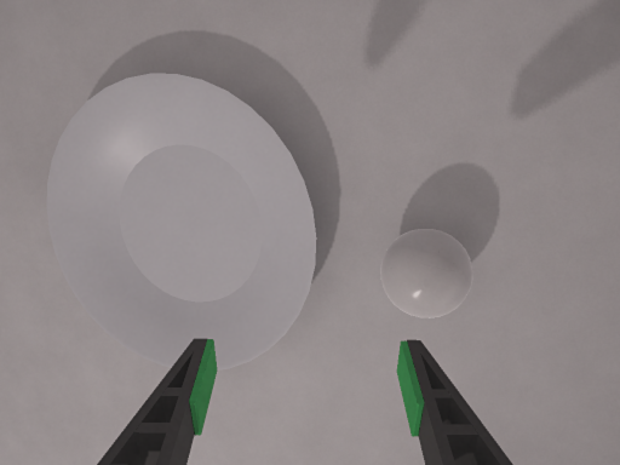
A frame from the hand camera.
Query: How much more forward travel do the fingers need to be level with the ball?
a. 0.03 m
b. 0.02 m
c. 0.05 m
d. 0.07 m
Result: c. 0.05 m
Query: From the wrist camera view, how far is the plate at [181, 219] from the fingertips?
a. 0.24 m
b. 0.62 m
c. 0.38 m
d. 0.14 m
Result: d. 0.14 m
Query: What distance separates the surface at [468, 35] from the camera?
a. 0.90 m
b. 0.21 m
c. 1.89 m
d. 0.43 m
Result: b. 0.21 m
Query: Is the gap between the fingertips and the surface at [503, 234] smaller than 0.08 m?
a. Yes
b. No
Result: b. No
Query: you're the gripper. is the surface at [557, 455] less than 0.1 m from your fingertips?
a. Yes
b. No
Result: b. No
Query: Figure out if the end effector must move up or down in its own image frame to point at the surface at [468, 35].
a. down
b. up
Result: b. up
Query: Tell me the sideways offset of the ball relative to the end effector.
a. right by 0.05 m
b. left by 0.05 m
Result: a. right by 0.05 m
